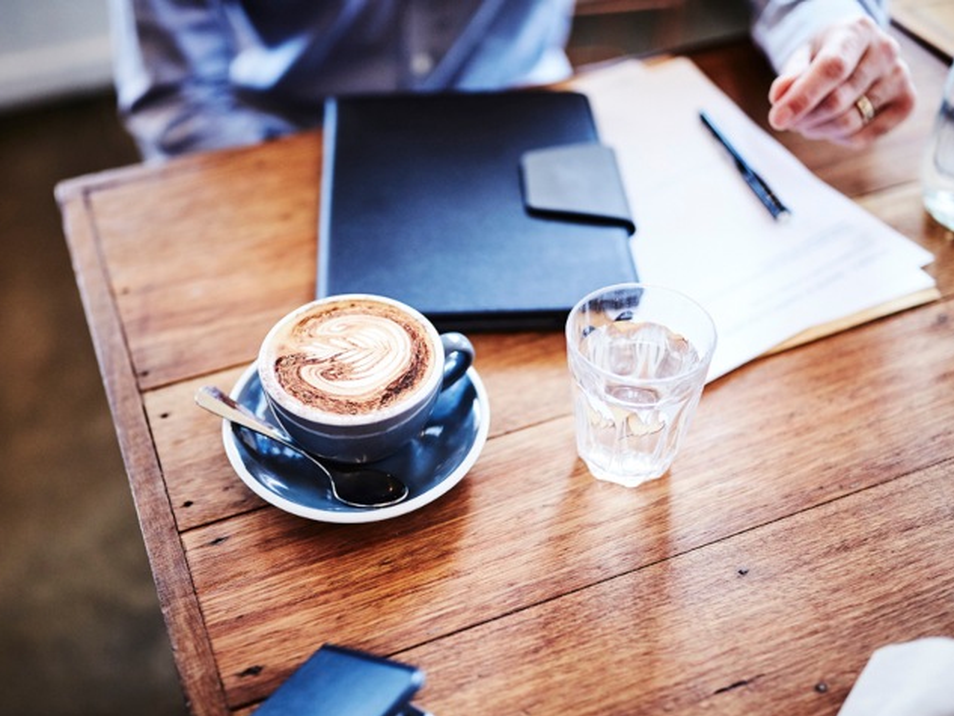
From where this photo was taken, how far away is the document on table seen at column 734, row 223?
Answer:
39.5 in.
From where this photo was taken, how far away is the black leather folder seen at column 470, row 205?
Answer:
39.4 in.
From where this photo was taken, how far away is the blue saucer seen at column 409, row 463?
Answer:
33.3 in.
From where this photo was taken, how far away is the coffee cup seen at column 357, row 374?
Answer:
32.6 in.
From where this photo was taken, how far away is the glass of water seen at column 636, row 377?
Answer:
35.0 in.
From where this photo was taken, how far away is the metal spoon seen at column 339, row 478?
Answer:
32.9 in.
